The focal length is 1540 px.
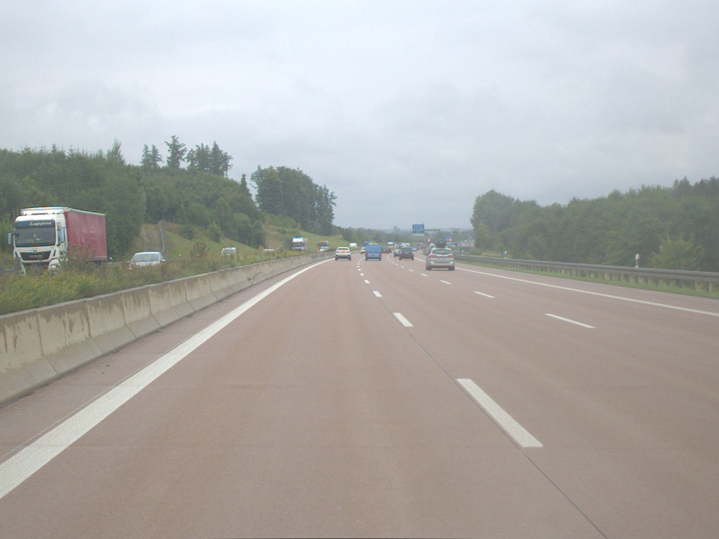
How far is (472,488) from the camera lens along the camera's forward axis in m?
9.87

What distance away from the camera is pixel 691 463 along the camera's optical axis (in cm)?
1090

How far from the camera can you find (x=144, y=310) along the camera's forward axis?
2512cm

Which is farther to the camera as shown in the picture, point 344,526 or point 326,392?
point 326,392

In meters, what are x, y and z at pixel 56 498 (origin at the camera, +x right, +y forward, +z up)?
(-1.82, 9.24, -1.37)

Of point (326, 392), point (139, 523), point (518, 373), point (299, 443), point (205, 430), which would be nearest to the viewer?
point (139, 523)

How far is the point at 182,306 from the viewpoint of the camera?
1205 inches

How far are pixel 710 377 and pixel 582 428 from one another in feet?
19.2

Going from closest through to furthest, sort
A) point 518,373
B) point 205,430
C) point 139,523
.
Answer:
point 139,523
point 205,430
point 518,373

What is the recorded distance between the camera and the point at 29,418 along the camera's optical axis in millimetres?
13442

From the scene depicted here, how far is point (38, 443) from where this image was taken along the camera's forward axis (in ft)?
38.8

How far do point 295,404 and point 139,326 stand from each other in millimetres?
9665

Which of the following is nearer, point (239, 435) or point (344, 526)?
point (344, 526)

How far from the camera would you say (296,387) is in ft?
53.6

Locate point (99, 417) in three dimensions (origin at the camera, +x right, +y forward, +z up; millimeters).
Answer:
(-2277, 13437, -1290)

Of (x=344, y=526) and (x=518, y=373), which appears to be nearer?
(x=344, y=526)

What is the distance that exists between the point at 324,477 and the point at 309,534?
189 centimetres

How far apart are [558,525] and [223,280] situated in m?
33.0

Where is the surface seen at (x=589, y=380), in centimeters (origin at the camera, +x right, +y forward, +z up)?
(262, 1760, -126)

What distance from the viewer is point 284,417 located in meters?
13.6

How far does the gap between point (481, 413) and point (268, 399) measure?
234cm

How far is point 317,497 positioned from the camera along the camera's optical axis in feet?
30.4

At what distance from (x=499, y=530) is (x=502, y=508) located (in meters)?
0.69
